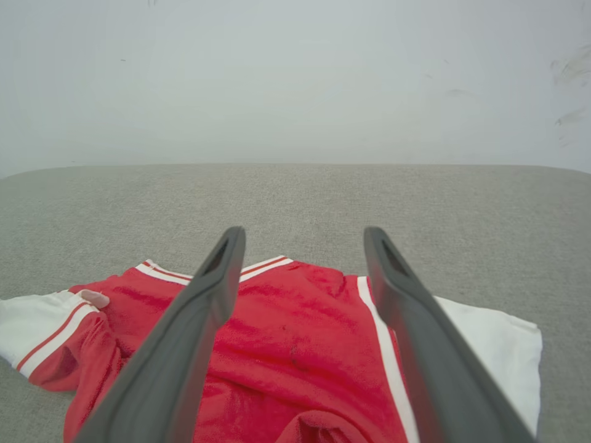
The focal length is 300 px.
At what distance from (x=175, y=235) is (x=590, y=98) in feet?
2.299

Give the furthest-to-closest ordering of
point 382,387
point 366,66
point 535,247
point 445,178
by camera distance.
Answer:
point 366,66 → point 445,178 → point 535,247 → point 382,387

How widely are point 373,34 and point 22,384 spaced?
0.624 metres

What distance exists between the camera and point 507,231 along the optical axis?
12.04 inches

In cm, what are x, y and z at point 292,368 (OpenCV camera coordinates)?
(-0.2, 10.0, 20.4)

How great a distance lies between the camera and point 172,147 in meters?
0.702

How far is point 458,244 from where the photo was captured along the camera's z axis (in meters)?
0.294

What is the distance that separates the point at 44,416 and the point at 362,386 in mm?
229

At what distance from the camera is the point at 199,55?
0.568 meters

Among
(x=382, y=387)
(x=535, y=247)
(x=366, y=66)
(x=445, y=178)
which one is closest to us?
(x=382, y=387)

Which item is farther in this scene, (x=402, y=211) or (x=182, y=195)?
(x=182, y=195)

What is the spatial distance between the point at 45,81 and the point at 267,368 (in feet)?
2.718

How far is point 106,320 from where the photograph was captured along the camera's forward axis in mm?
216

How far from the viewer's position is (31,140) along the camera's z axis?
0.771 m

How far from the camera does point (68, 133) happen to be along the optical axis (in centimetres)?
73.5

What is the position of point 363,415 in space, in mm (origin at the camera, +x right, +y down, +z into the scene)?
(40, 114, 175)

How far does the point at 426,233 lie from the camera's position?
1.016 feet

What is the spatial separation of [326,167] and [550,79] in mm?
413

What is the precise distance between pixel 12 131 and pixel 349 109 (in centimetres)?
87.2

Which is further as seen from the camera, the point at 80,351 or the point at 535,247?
the point at 535,247

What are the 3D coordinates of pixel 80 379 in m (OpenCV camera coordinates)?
(-0.137, 0.101, 0.189)

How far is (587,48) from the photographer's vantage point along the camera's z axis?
44.3 cm

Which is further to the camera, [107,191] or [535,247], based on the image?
[107,191]
